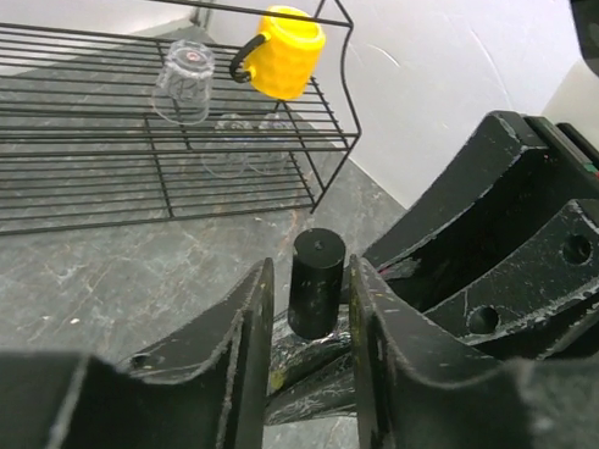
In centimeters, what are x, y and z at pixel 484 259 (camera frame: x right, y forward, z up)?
(6.7, 17.1, -1.3)

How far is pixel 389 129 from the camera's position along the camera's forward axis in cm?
80.4

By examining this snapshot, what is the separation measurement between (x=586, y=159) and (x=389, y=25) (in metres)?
0.646

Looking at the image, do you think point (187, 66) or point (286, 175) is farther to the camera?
point (286, 175)

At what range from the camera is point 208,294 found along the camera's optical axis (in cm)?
58.5

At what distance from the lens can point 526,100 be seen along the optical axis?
0.650 metres

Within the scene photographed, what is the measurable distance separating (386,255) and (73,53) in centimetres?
72.5

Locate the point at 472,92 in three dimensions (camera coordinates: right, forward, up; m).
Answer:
(0.256, 0.691, 0.196)

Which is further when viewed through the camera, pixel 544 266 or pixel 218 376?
pixel 544 266

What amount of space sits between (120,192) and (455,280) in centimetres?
52.6

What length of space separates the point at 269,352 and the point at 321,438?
463mm

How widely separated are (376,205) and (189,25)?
501mm

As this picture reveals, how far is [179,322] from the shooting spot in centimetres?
55.2

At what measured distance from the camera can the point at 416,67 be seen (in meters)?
0.725

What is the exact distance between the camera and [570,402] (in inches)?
1.26

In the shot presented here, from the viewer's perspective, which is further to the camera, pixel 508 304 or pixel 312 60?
pixel 312 60

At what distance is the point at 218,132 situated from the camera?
23.04 inches

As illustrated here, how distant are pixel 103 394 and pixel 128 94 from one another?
75.9 cm

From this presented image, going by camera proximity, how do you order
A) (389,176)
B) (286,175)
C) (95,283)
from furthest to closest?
(389,176)
(286,175)
(95,283)

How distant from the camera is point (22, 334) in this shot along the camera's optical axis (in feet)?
1.596

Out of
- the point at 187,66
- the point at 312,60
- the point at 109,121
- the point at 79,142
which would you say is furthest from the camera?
the point at 109,121

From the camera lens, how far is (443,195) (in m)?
0.160

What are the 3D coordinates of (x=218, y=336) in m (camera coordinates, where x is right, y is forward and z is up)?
(-0.015, 0.090, -0.021)
